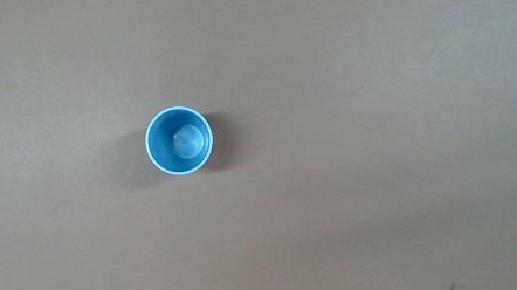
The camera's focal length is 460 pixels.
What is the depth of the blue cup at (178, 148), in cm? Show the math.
Actual span: about 8.3 cm
Edges: (178, 106), (178, 174)
Apparent span = 174 - 106 = 68 px
Depth = focal length * actual span / apparent span = 460 * 8.3 / 68 = 56.1 cm
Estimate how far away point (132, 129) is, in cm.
62.0
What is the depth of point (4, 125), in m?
0.619
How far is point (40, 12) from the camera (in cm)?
59.9
